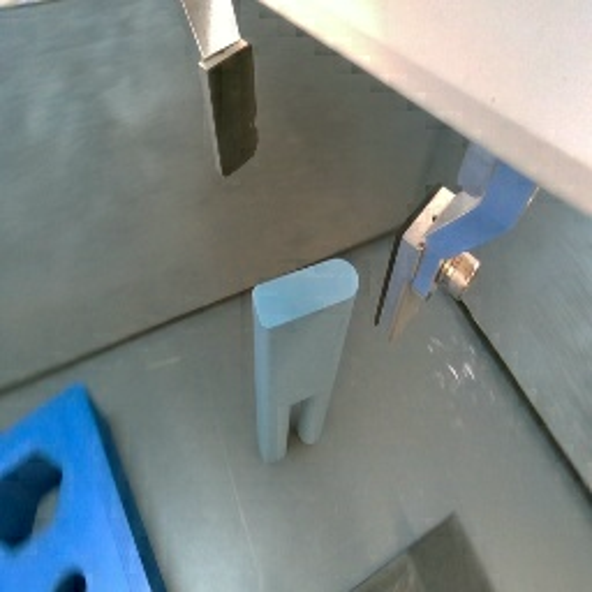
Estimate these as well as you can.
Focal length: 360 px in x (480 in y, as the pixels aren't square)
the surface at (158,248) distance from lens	32 cm
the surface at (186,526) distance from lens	26 cm
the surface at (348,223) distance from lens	38 cm
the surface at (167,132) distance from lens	31 cm
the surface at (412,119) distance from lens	38 cm
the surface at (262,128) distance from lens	33 cm
